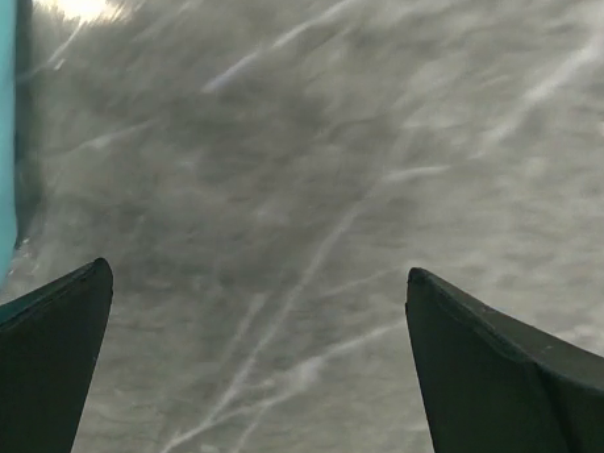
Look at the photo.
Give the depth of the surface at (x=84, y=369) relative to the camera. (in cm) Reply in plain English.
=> From where the picture was taken, the surface at (x=84, y=369) is about 12.8 cm away.
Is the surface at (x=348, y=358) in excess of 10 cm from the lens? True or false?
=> true
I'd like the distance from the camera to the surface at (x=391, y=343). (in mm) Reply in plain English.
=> Along the camera's viewing axis, the surface at (x=391, y=343) is 245 mm out.
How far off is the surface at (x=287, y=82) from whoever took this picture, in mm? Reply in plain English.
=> The depth of the surface at (x=287, y=82) is 191 mm.
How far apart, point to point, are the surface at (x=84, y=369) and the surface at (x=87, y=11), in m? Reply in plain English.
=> The estimated distance from the surface at (x=87, y=11) to the surface at (x=84, y=369) is 0.112 m.
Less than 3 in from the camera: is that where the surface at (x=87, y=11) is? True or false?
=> false
